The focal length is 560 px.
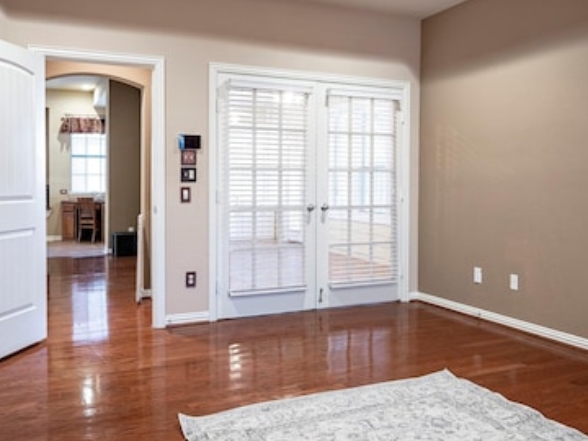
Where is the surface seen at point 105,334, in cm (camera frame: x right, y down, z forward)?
(-146, 88, 443)

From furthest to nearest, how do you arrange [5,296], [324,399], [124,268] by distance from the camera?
[124,268] → [5,296] → [324,399]

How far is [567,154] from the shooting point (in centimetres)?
407

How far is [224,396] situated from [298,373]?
55 cm

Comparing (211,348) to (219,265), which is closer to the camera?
(211,348)

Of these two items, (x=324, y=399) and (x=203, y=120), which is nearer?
(x=324, y=399)

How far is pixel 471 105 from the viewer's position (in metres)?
4.95

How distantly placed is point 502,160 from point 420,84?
1339 mm

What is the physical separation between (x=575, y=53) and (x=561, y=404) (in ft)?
8.13

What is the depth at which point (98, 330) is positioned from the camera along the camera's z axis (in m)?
4.52

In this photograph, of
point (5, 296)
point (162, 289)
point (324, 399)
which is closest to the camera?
point (324, 399)

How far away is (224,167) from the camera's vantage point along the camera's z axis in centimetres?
475

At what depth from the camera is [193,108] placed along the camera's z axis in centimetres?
464

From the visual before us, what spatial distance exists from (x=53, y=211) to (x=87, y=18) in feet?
27.3

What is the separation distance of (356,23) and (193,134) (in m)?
1.91

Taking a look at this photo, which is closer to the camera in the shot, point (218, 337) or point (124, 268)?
point (218, 337)

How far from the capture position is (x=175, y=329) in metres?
4.57

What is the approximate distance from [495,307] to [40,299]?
3611mm

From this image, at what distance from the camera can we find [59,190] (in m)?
11.9

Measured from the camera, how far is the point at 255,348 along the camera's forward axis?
4023 mm

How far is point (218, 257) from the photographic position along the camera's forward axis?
4785 mm

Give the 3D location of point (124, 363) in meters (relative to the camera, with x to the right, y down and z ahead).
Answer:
(-1.10, 0.93, 3.72)

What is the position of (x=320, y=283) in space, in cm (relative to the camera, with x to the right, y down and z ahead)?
(25, 58, 521)
